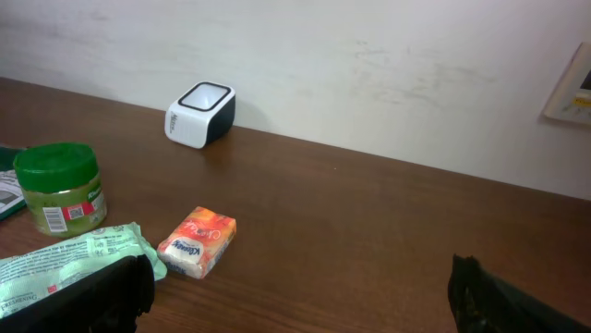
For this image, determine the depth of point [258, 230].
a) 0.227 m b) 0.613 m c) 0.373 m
c)
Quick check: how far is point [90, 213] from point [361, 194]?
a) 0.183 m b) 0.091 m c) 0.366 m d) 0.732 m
c)
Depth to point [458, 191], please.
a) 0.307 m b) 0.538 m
b)
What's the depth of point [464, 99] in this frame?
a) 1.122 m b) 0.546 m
b)
